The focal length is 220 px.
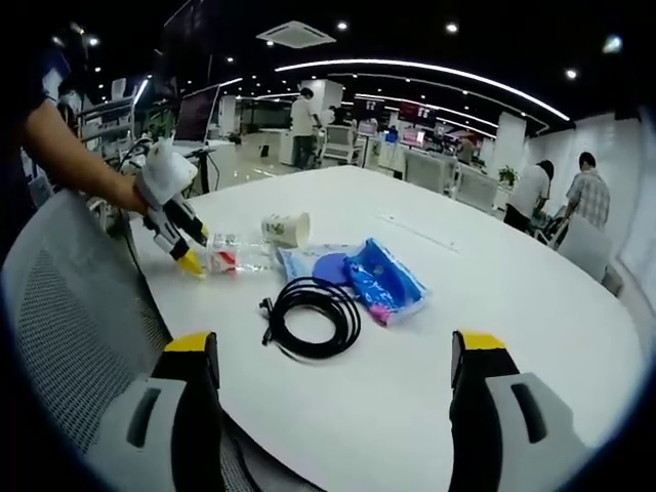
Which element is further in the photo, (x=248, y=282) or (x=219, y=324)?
(x=248, y=282)

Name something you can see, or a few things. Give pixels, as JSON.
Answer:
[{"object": "grey chair", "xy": [62, 308]}]

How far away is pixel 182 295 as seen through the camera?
0.27 m

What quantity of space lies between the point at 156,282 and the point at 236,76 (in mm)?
6519

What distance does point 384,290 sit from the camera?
0.32 m

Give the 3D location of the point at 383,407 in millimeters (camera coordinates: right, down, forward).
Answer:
(57, 181, 182)

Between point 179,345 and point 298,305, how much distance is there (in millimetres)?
235

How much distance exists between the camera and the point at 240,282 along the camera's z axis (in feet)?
1.07

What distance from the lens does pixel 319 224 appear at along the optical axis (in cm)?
53.4

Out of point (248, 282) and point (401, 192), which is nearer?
point (248, 282)

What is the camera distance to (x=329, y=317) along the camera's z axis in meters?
0.29

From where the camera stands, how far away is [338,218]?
0.58 metres

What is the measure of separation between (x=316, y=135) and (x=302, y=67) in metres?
2.90

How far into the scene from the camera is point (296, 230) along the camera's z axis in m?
0.39

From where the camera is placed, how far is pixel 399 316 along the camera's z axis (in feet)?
0.96

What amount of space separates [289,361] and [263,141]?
5.54 m

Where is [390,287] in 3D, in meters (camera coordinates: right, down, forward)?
(0.089, 0.070, 0.322)

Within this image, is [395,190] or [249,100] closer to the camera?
[395,190]
